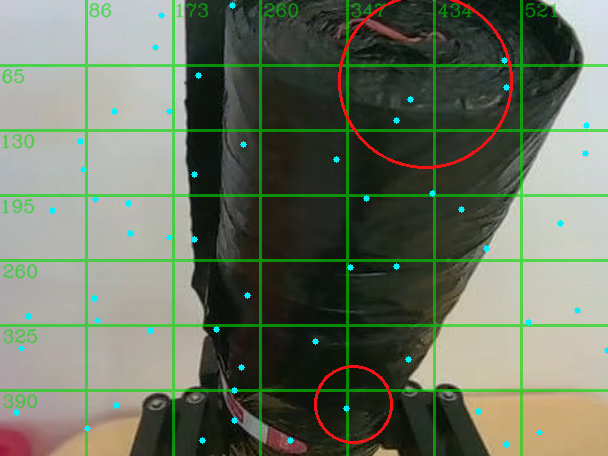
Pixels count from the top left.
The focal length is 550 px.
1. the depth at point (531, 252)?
It's roughly 0.297 m from the lens.
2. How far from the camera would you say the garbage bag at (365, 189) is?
About 0.072 m.
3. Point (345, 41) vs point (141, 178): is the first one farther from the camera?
No.
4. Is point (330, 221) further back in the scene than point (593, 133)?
No.
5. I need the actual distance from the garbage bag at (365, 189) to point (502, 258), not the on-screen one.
~0.245 m
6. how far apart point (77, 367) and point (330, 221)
Straight line: 0.267 m.
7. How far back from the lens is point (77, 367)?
The camera is 0.298 m from point (77, 367).
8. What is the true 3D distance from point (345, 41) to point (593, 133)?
~0.224 m
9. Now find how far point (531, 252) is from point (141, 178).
Around 0.204 m.
